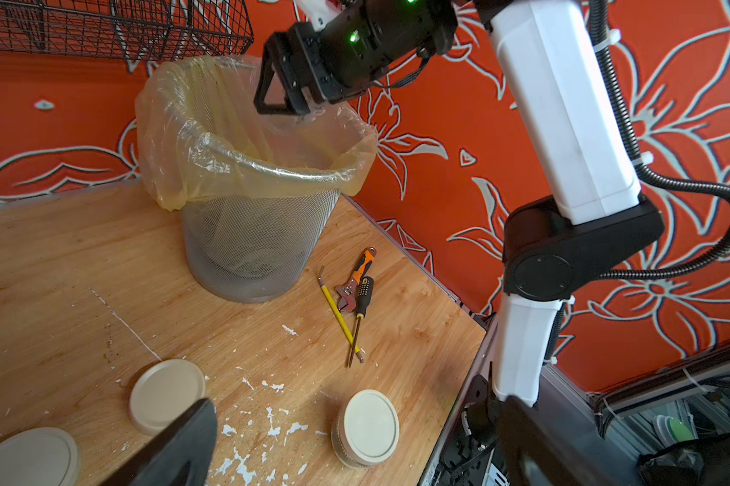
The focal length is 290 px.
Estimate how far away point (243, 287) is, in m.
0.48
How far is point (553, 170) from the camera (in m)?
0.26
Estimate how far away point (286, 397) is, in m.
0.43
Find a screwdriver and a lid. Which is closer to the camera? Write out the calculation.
Screwdriver: pixel (365, 285), depth ≈ 60.9 cm
Lid: pixel (168, 387), depth ≈ 36.9 cm
Compare the depths: 36.9 < 60.9
Answer: lid
